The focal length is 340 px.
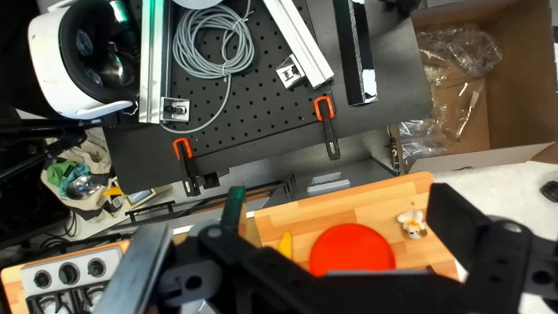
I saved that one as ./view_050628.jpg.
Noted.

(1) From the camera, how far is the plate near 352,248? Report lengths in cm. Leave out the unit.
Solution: 74.1
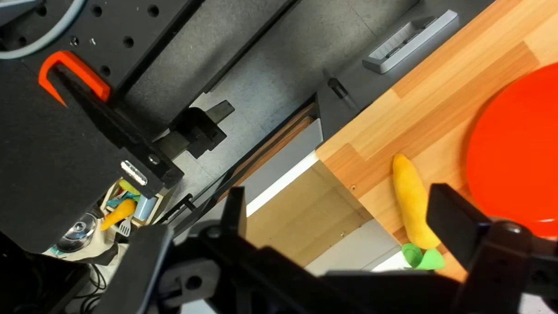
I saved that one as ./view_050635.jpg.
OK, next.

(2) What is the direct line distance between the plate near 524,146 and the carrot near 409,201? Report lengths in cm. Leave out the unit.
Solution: 12.8
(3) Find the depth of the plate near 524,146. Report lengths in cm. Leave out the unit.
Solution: 34.8
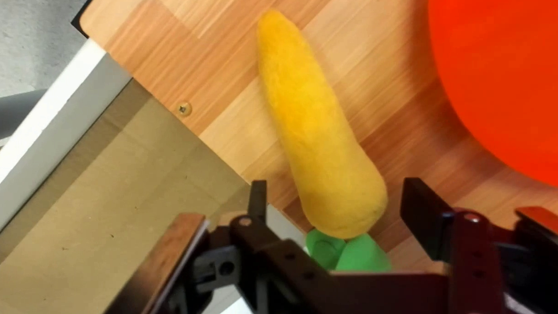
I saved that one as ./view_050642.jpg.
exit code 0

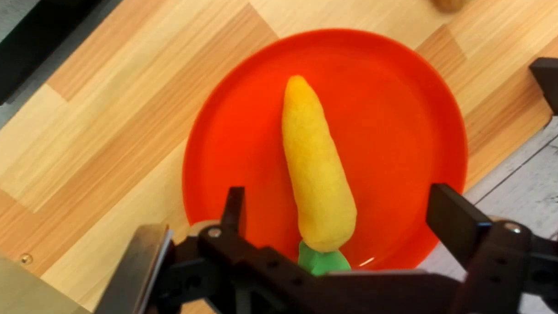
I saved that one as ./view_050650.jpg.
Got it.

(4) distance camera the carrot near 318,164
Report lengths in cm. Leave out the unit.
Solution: 19.9
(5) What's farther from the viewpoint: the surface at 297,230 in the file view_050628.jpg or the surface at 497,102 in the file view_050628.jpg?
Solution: surface at 497,102 in the file view_050628.jpg
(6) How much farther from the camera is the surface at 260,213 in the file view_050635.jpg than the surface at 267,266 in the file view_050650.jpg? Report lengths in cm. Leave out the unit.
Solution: 42.3
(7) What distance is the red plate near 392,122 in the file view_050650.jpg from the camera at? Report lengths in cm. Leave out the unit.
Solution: 22.7
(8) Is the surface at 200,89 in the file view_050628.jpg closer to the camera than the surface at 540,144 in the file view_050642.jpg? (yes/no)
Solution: no
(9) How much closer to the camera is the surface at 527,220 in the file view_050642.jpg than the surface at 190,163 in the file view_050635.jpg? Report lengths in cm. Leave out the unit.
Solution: 94.6
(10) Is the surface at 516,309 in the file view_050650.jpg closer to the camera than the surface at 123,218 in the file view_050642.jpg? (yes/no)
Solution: yes
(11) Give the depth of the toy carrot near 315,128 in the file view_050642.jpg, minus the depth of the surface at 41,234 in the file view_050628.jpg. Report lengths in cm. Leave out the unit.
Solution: -141.6
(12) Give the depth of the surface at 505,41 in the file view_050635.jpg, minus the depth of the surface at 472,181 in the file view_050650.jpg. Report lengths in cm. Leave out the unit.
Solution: 7.4
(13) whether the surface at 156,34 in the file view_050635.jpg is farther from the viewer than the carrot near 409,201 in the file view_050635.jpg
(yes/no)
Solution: no
